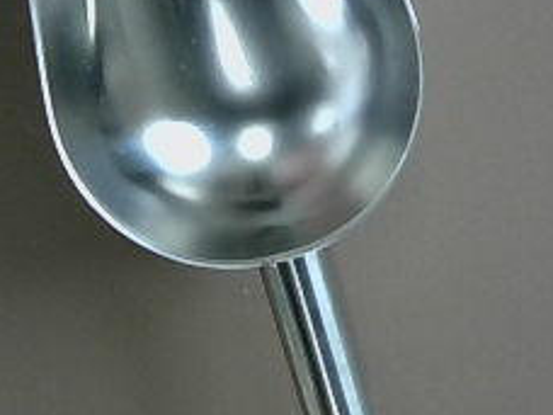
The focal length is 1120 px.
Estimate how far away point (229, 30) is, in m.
0.301
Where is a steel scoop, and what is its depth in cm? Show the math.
Pixel: (209, 42)
Endpoints: (70, 174), (420, 107)
Span in the image = sqrt((420 - 70)**2 + (174 - 107)**2) = 356 px
Actual span ~ 9.1 cm
Distance = focal length * actual span / span in the image = 1120 * 9.1 / 356 = 28.6 cm
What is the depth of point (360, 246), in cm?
34.6
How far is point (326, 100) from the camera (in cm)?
30.5
